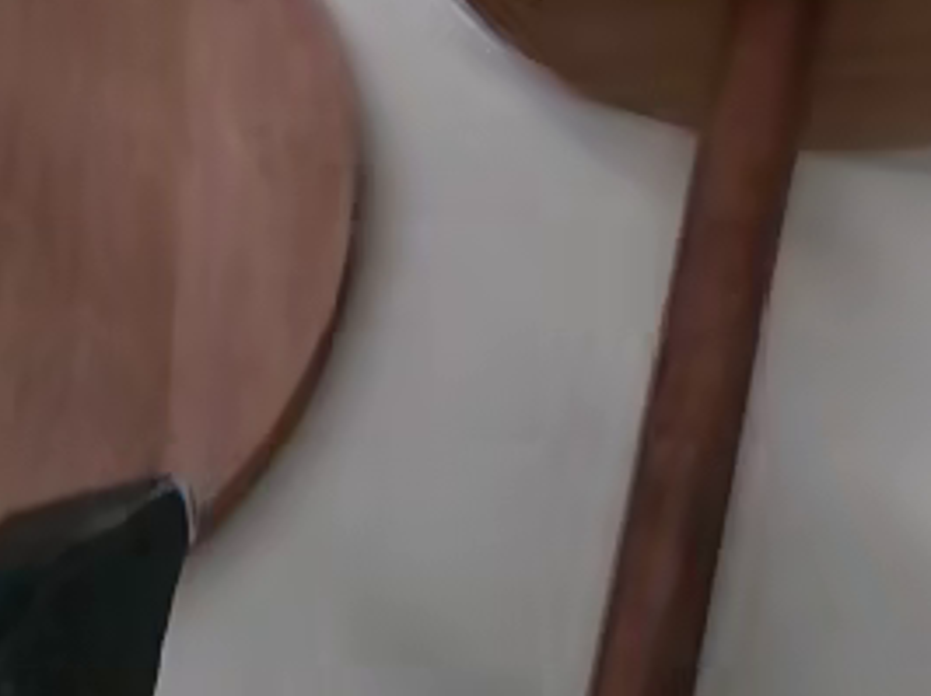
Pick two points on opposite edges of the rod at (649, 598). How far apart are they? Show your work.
True size ≈ 1.1 cm
Edges: (610, 591), (710, 610)
Apparent size = √((710 - 610)² + (610 - 591)²) = 102 px
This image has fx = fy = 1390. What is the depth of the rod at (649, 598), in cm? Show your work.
Depth = focal length · true size / apparent size = 1390 · 1.1 / 102 = 15.0 cm
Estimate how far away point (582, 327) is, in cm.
21.1
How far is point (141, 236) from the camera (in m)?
0.198
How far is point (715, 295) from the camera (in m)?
0.161
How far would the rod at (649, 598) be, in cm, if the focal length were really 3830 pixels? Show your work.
Depth = focal length · true size / apparent size = 3830 · 1.1 / 102 = 41.3 cm
